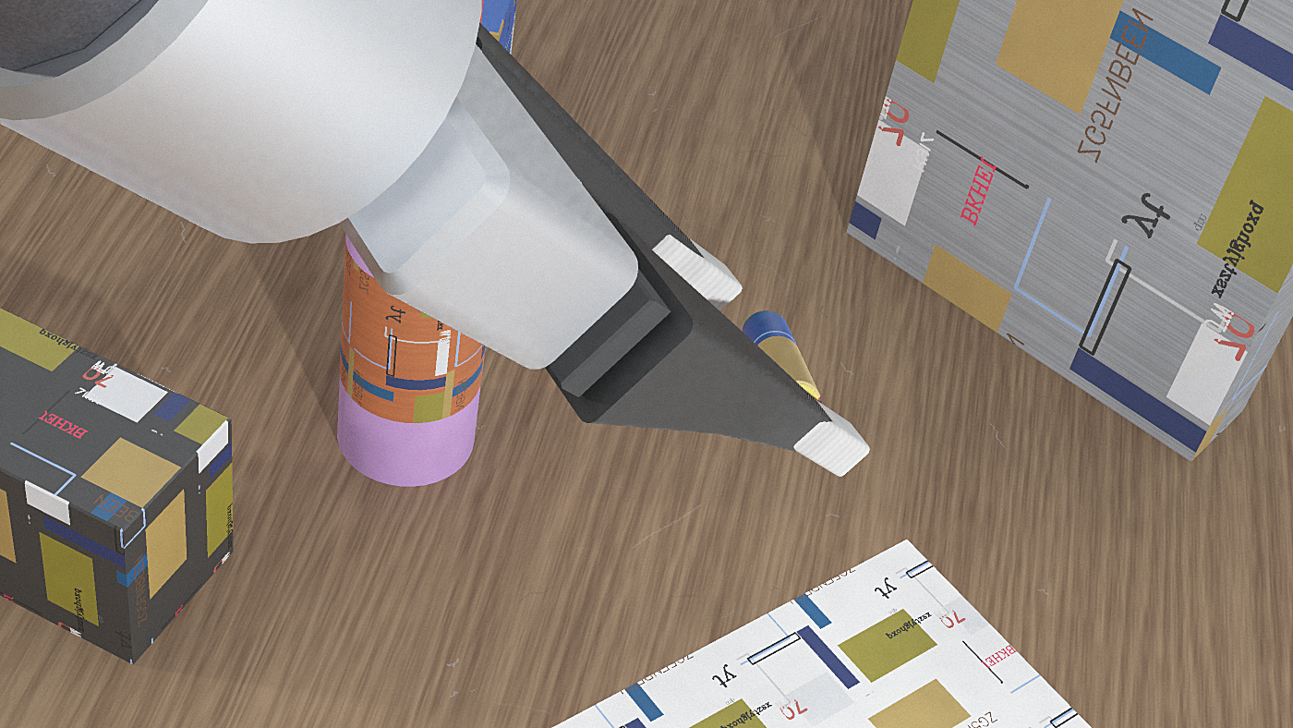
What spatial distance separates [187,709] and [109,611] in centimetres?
4.8

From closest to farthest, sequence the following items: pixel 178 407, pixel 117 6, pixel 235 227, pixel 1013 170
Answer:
pixel 117 6 < pixel 235 227 < pixel 178 407 < pixel 1013 170

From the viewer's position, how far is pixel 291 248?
91.1 cm

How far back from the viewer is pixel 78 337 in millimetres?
850

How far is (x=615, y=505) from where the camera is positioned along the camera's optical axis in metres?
0.82

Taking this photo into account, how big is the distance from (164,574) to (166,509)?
0.115 feet

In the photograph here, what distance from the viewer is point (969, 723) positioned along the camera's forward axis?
0.77 metres

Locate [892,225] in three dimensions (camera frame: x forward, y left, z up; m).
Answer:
(0.954, -0.124, 0.069)

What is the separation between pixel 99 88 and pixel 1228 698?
67.7 centimetres

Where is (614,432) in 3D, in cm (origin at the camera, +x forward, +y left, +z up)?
(85.6, 1.4, -3.1)

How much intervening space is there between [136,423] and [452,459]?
151 millimetres

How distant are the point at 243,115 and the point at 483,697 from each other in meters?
0.54

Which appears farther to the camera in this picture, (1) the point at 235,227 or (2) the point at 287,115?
(1) the point at 235,227

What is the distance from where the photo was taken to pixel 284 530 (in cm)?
78.9

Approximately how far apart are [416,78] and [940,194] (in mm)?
698

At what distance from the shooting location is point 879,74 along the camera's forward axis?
1.08 meters

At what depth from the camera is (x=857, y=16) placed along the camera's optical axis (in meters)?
1.12

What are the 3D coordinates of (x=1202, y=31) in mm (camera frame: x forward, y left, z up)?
(784, -229, 137)

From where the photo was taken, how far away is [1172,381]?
880 mm

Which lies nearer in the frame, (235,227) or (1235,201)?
(235,227)

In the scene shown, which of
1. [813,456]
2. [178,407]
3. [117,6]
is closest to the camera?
[117,6]

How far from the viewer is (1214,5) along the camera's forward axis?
775 mm
